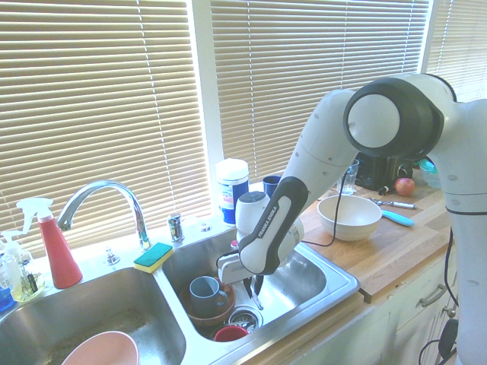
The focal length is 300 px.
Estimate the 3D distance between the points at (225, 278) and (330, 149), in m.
0.475
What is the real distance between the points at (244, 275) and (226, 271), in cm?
6.1
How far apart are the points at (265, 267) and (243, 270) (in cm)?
20.7
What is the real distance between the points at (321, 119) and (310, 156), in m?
0.067
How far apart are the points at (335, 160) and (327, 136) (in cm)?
4.6
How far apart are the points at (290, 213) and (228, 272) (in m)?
0.328
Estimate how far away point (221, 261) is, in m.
0.795
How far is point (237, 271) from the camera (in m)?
0.812
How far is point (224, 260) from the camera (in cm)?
79.7
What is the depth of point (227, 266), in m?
0.790
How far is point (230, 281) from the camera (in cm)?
81.8
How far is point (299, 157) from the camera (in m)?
0.553
